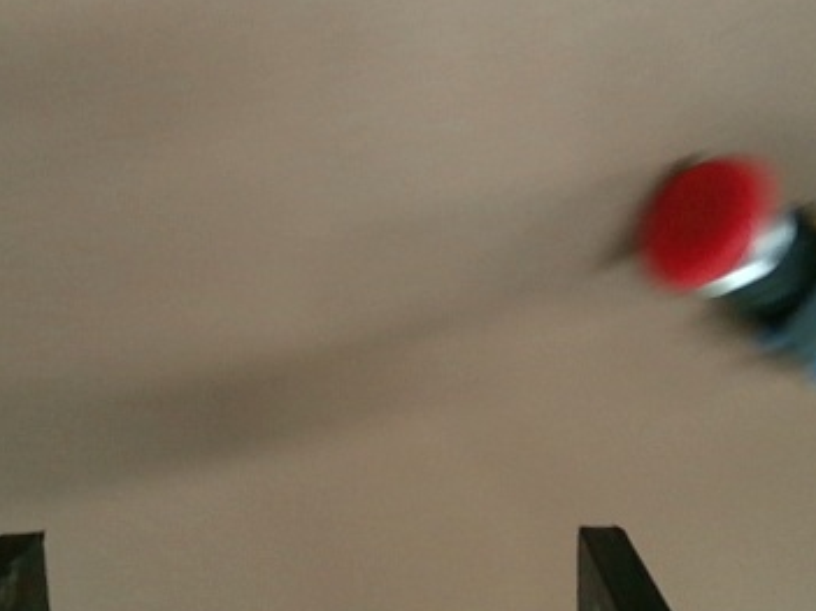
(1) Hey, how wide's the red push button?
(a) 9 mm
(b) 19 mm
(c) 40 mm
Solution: c
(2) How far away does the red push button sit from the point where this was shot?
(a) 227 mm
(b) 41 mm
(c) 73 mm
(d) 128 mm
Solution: a
